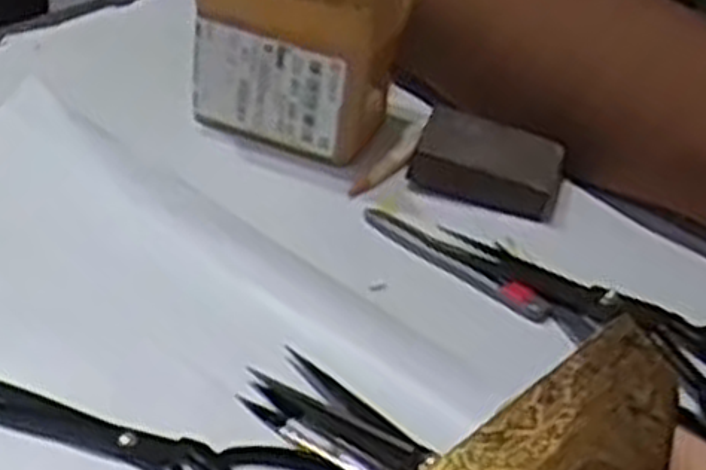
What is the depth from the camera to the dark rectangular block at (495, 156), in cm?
77.2
